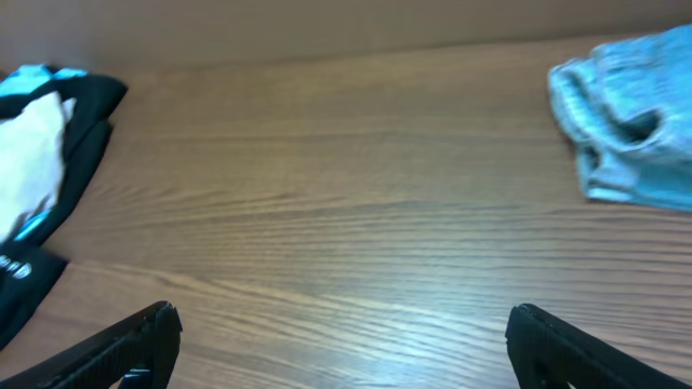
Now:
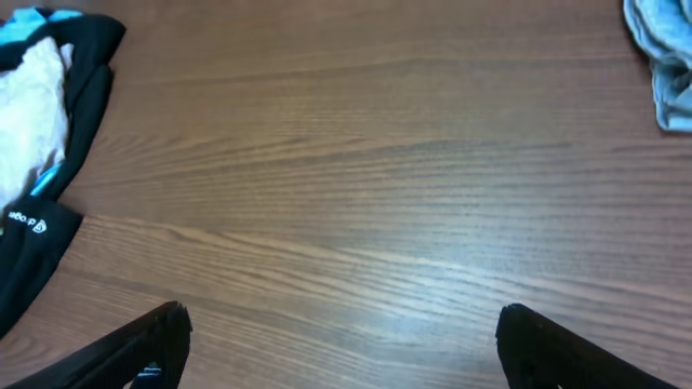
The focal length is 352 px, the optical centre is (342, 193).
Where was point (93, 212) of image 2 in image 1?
[79, 258]
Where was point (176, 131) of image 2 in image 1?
[170, 183]
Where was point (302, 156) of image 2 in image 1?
[289, 210]
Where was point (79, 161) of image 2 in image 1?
[69, 208]
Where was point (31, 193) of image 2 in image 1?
[16, 239]
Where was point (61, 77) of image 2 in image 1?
[61, 128]
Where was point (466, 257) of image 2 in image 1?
[434, 303]
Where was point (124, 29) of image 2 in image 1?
[126, 89]
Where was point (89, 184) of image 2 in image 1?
[77, 230]
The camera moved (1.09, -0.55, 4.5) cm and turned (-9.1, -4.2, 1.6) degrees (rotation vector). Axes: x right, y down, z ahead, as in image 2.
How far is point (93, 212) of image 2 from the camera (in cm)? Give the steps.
Match in image 1: (79, 258)
Lens distortion: small
Without the rotation = (79, 258) rotated by (9.1, 4.2, -1.6) degrees = (122, 206)
Disparity in x = 122 − 93 = 29 px
Pixels from centre = 122 − 342 = -220 px
Depth = (focal length × move right − pixels from centre × move ahead) / disparity = (352 × 1.09 − (-220) × 4.5) / 29 = (383.68 − (-990)) / 29 = 1373.68 / 29 = 47.4 cm
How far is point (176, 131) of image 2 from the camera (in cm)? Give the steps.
Match in image 1: (170, 183)
Lens distortion: small
Without the rotation = (170, 183) rotated by (9.1, 4.2, -1.6) degrees = (198, 132)
Disparity in x = 198 − 176 = 22 px
Pixels from centre = 198 − 342 = -144 px
Depth = (focal length × move right − pixels from centre × move ahead) / disparity = (352 × 1.09 − (-144) × 4.5) / 22 = (383.68 − (-648)) / 22 = 1031.68 / 22 = 46.9 cm
